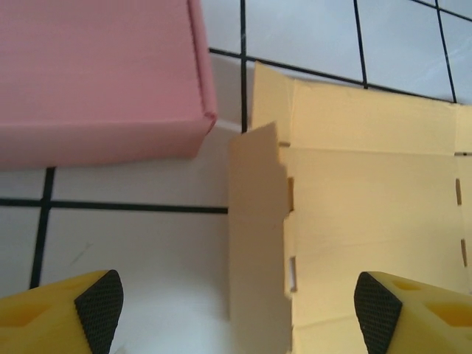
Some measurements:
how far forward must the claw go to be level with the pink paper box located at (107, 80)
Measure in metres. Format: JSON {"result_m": 0.050}
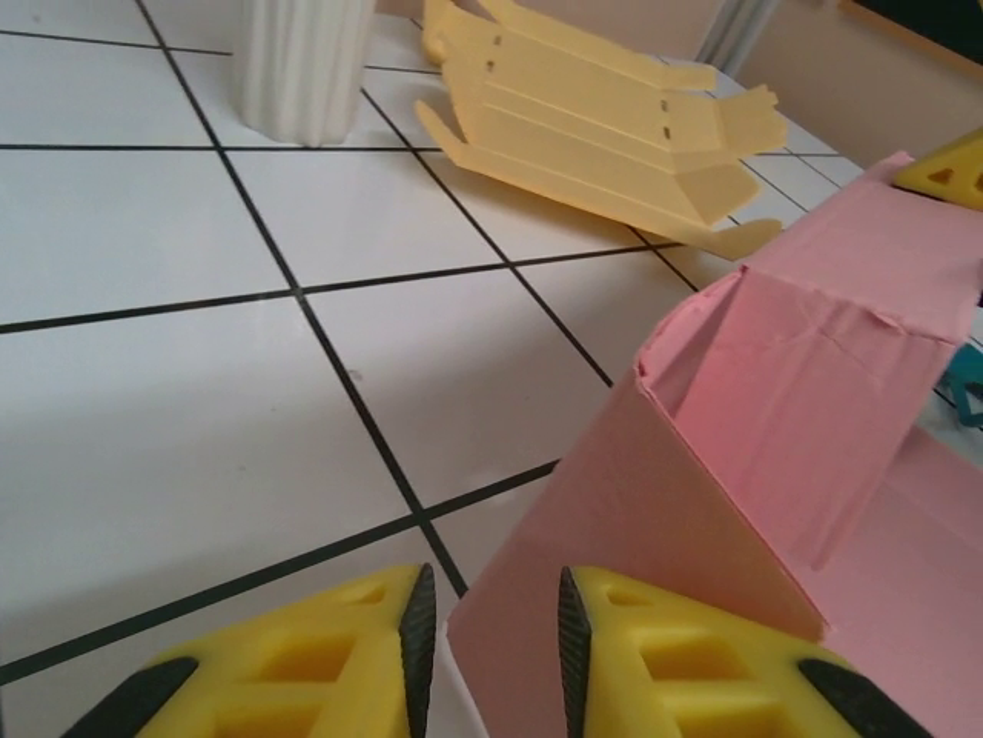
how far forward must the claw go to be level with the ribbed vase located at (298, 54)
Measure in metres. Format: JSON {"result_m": 0.229}
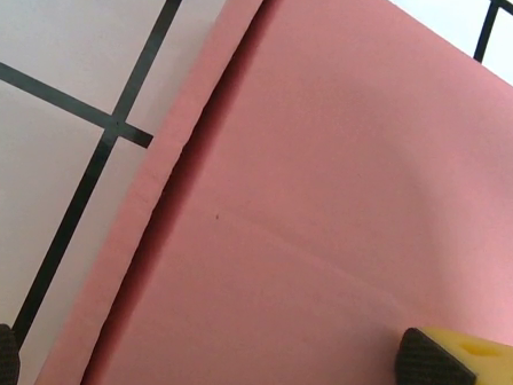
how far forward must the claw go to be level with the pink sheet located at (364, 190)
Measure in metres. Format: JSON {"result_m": 0.012}
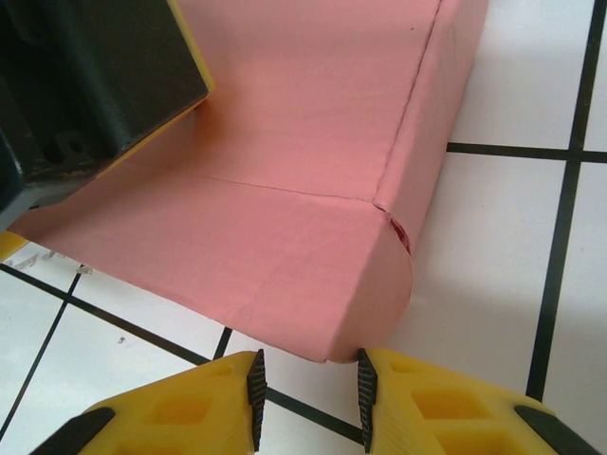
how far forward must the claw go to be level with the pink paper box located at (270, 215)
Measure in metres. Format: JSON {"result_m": 0.023}
